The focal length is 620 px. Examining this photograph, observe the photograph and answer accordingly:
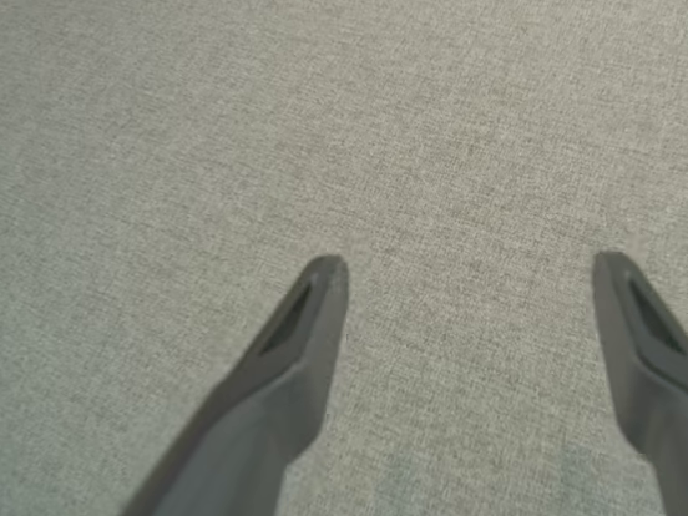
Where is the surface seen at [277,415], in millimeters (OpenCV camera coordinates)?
(-8, 20, 81)

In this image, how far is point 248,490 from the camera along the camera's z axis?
0.241ft

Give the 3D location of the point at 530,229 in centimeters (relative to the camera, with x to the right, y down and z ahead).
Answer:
(6.0, -0.9, 19.3)

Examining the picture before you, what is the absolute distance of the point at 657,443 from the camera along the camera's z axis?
0.254 feet

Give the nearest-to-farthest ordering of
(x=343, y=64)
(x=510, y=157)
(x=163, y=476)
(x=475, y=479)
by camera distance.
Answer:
(x=163, y=476) < (x=475, y=479) < (x=510, y=157) < (x=343, y=64)

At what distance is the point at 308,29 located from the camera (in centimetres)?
26.2

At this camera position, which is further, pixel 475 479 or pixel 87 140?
pixel 87 140

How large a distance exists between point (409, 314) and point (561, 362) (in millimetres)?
48

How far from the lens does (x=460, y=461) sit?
0.173 metres

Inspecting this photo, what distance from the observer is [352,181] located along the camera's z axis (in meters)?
0.219

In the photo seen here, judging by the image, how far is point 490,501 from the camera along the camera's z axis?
0.547ft

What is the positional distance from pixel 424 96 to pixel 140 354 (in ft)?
0.439

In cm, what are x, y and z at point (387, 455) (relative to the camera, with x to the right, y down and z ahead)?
(1.3, 5.6, 17.9)

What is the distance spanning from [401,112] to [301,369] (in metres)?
0.161

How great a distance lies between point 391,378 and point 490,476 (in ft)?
0.130

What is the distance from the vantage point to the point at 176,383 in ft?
0.683

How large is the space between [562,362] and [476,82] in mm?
112

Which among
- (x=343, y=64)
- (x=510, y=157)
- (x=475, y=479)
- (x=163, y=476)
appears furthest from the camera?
(x=343, y=64)

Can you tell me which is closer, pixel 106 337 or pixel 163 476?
pixel 163 476

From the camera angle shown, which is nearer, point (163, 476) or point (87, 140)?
point (163, 476)

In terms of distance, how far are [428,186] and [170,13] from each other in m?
0.159

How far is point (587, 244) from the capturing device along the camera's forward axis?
186 millimetres

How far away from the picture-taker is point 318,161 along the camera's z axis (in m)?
0.227
